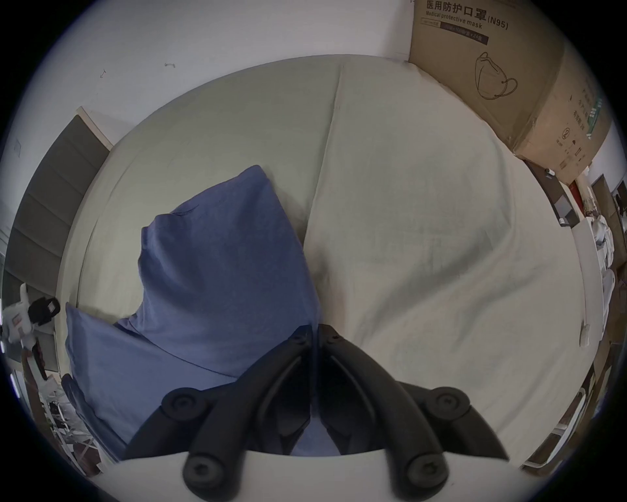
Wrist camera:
Is it the surface at [402, 235] or the surface at [192, 201] that's farther from the camera? Reply in plain English.
The surface at [192, 201], by depth.
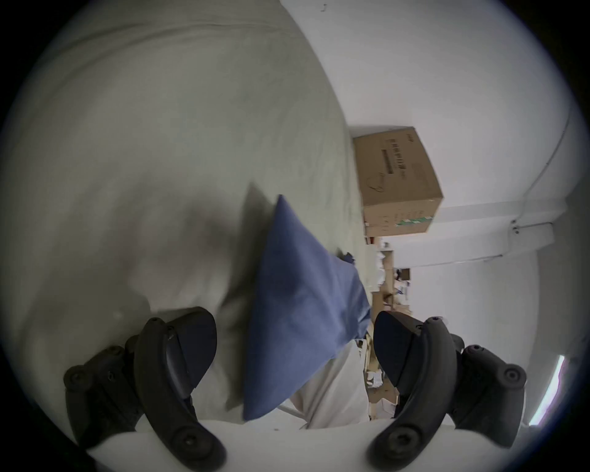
Is it the surface at [362, 107] or the surface at [347, 227] that's farther from the camera? Reply in plain English.
The surface at [362, 107], by depth.
